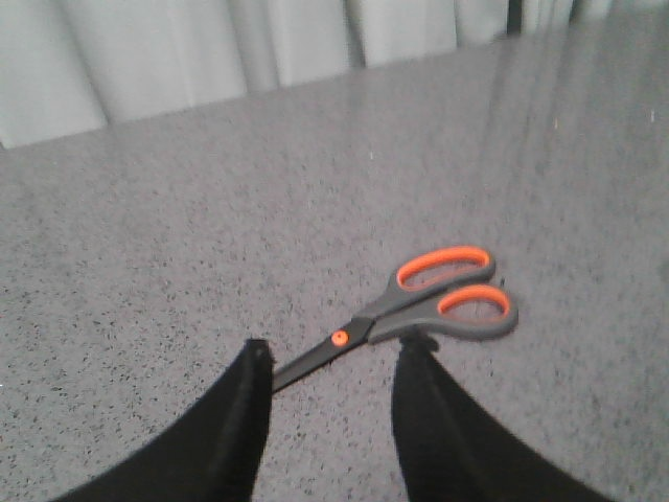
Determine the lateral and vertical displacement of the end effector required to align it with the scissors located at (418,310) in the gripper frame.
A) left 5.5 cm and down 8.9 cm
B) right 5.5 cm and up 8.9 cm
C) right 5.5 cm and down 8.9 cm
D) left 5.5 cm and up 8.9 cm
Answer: C
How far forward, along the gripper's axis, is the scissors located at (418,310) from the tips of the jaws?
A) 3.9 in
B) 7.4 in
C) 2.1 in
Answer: B
